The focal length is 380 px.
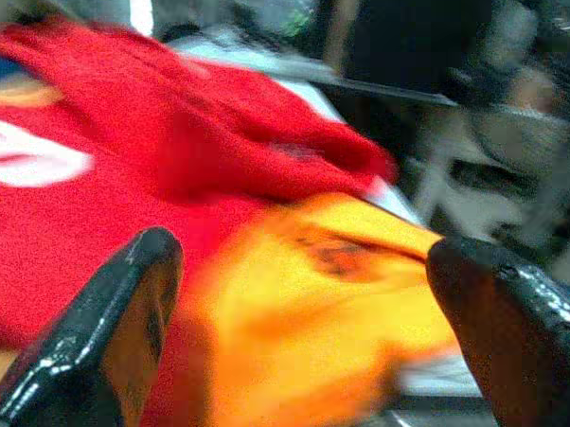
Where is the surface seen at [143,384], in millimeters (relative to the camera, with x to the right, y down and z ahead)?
(-27, 33, 74)

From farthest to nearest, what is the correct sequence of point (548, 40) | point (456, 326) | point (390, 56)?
point (390, 56)
point (548, 40)
point (456, 326)

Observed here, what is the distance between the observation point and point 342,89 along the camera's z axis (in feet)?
2.882

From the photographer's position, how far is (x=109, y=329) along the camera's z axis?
0.061m

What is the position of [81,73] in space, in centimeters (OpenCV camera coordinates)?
(-13.9, -9.6, 26.1)

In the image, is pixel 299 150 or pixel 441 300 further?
pixel 299 150

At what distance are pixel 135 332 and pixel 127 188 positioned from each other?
13.3 cm

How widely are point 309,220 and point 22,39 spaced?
26.1 centimetres

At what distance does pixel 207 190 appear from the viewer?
19.8 centimetres

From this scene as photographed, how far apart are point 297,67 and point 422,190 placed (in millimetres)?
459

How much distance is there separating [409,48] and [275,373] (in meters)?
0.883

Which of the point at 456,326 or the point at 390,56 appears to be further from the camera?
the point at 390,56

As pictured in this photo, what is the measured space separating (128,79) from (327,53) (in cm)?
89.8

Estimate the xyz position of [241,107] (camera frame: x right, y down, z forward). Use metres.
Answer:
(-0.033, -0.081, 0.292)

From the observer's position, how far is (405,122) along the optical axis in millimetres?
954

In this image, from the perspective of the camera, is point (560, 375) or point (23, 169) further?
point (23, 169)

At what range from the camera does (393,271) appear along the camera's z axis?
190 mm

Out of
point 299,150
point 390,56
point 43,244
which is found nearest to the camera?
point 43,244

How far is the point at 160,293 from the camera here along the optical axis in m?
0.082

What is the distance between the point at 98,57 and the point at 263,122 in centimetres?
13.3

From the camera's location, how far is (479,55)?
0.767 metres

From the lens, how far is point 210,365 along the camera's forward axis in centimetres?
12.8

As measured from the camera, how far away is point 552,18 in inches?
24.33
